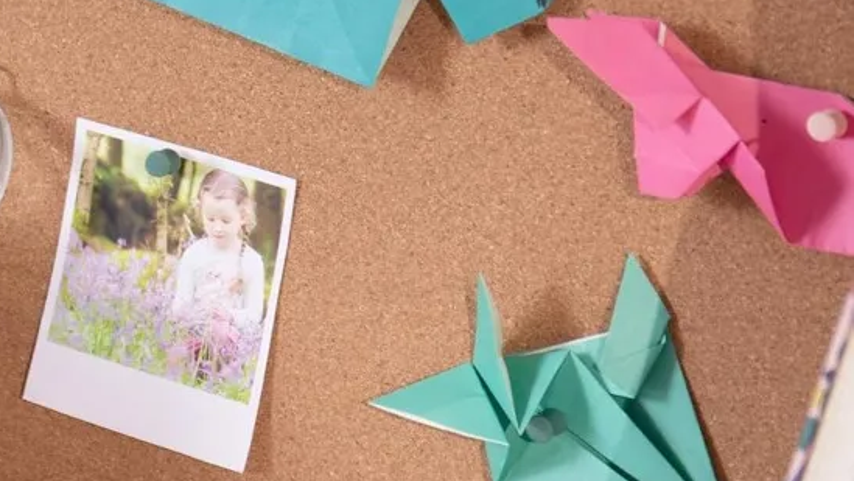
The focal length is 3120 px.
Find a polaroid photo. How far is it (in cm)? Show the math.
Pixel: (162, 294)
Opposite edges: (159, 447), (165, 142)
Apparent size = √((165 − 159)² + (447 − 142)²) = 305 px
Real size ≈ 11.2 cm
Depth = focal length × real size ÷ apparent size = 3120 × 11.2 ÷ 305 = 114.6 cm
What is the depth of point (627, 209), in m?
1.074
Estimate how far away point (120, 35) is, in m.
1.136
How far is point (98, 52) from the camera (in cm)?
114.2
